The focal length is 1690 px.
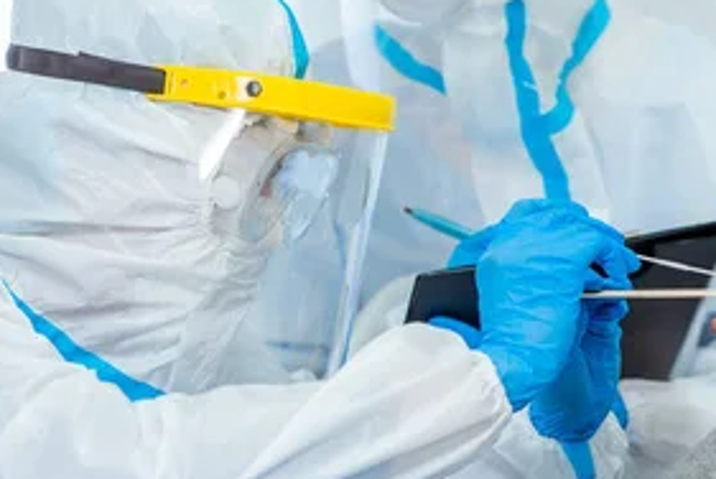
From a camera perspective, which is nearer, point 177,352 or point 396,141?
point 177,352

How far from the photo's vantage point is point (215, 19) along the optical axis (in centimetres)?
149

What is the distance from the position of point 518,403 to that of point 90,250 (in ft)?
1.28

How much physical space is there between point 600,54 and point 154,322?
2.86 ft

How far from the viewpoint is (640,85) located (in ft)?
6.89

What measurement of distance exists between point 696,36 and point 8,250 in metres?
1.06

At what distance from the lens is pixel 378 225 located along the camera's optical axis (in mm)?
2117

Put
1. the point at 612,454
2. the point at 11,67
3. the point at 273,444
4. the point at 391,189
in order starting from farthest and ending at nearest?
1. the point at 391,189
2. the point at 612,454
3. the point at 11,67
4. the point at 273,444

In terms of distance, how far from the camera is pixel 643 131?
2.09m

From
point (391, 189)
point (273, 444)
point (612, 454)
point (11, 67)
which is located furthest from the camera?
point (391, 189)

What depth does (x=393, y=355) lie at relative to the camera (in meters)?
1.34

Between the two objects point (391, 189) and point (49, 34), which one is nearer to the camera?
point (49, 34)

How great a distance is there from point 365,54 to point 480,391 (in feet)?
2.82

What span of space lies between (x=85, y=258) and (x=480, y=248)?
0.44 meters

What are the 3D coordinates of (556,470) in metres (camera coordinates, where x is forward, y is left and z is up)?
(1.72, -0.20, -0.24)

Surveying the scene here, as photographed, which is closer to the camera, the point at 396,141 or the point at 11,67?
the point at 11,67

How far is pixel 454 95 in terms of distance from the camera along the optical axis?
209cm

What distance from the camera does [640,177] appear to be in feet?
6.88

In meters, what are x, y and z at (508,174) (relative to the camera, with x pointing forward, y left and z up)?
(2.08, -0.19, 0.08)

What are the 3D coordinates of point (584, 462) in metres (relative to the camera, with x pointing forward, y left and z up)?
(1.75, -0.24, -0.23)

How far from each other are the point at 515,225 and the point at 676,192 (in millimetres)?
572

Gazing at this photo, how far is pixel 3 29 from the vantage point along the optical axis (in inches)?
110

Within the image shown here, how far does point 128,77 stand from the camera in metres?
1.44
